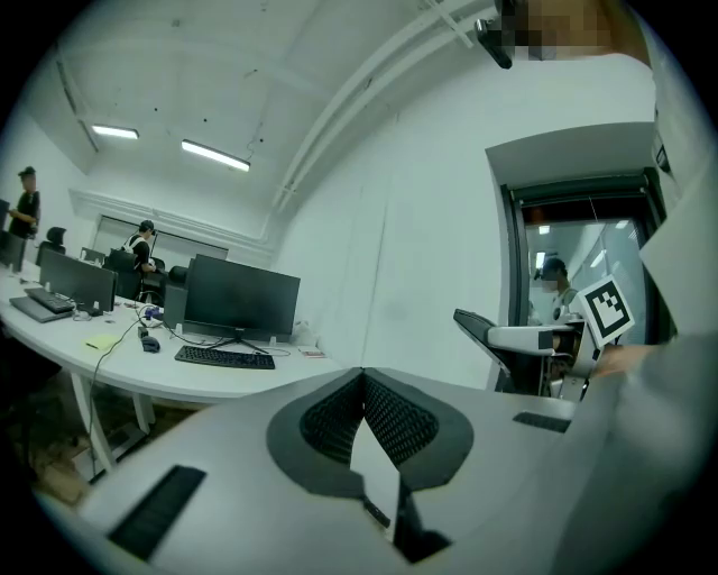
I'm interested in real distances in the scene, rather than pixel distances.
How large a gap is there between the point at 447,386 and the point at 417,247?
2.274ft

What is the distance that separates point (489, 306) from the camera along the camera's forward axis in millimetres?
427

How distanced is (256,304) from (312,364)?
455 mm

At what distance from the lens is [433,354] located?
1.757 ft

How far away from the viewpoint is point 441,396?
6.8 cm

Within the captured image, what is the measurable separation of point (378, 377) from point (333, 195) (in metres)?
1.940

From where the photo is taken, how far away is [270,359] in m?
0.738

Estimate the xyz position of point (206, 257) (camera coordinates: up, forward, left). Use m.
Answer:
(0.151, 0.688, 0.788)

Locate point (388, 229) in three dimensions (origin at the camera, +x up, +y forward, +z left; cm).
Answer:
(30.9, 87.5, -15.1)

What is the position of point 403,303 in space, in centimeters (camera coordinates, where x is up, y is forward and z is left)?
(-7.0, 69.7, -17.9)

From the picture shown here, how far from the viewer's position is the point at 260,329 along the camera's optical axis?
87.4 centimetres

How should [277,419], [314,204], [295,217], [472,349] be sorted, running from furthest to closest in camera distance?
[295,217]
[314,204]
[472,349]
[277,419]

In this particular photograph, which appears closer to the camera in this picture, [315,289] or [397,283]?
[397,283]

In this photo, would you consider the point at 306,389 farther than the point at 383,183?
No

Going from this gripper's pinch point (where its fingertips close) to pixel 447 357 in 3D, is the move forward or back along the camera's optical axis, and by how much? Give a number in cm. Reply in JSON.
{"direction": "forward", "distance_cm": 38.6}

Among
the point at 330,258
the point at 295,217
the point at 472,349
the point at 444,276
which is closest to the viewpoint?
the point at 472,349

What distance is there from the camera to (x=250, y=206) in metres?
2.858

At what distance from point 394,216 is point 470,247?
0.473m

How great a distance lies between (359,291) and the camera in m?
0.953

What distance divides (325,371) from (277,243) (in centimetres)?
332.1

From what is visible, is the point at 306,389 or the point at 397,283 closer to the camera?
the point at 306,389

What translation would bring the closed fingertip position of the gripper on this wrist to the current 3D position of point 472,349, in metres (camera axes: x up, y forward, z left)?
(-0.135, 0.327, -0.329)

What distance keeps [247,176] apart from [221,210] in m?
0.810

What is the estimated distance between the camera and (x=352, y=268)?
3.468 feet

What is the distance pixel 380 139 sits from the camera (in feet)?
3.993

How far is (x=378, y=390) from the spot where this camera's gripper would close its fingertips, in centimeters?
2.3

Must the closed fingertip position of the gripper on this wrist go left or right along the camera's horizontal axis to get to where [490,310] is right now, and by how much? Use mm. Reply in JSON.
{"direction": "right", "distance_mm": 372}
